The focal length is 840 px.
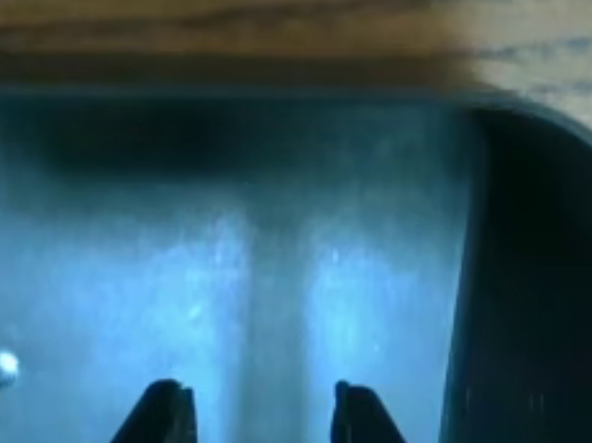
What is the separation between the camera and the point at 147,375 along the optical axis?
14.9cm

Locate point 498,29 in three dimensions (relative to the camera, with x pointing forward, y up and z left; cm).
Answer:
(12.7, 2.9, -3.1)

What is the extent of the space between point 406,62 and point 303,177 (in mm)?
24

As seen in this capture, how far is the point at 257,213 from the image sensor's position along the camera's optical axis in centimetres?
13.7

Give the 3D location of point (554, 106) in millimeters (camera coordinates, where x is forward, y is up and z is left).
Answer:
(133, 18, -41)

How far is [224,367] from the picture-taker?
0.487 feet

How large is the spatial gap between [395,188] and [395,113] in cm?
1.2

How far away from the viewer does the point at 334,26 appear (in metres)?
0.126

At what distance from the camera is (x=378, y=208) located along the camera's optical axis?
0.449 feet

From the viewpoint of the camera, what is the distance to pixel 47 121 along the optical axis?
0.130 metres

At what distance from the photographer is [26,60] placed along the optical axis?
0.412 ft

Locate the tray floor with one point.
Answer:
(88, 298)

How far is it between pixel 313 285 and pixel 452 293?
2.3cm

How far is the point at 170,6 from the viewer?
123 millimetres

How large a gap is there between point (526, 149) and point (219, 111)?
1.86 inches

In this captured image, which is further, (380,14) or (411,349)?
(411,349)
